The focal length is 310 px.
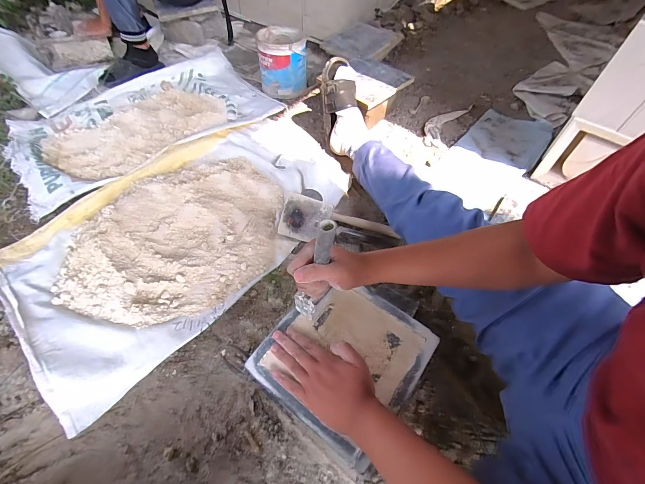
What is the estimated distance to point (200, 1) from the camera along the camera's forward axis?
1264mm

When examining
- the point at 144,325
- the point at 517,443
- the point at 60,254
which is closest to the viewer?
the point at 517,443

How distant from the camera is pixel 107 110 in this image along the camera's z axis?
1096 millimetres

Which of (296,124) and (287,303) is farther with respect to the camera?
(296,124)

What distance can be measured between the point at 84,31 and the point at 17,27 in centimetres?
59.3

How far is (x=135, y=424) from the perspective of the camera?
58.0 centimetres

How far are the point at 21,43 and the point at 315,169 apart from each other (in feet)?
4.255

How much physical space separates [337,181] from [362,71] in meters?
0.457

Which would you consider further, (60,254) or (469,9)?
(469,9)

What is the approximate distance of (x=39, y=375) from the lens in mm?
560

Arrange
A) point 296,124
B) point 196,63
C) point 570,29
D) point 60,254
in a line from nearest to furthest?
point 60,254, point 296,124, point 196,63, point 570,29

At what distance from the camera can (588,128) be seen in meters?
0.774

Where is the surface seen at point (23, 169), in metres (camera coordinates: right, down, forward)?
(-0.851, -0.207, 0.884)

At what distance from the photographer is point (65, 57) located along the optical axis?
1177mm

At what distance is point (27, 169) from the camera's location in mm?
882

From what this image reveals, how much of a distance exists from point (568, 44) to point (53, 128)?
88.59 inches

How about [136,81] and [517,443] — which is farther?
[136,81]

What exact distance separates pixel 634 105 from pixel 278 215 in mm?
866

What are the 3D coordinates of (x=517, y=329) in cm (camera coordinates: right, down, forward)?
(28.7, 12.9, 45.8)

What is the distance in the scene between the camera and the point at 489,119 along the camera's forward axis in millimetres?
1140

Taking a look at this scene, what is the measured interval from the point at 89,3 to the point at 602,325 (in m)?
2.231

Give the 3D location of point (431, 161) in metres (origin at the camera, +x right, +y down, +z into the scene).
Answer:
(0.356, -0.261, 1.008)

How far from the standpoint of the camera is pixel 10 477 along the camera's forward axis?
0.517 metres
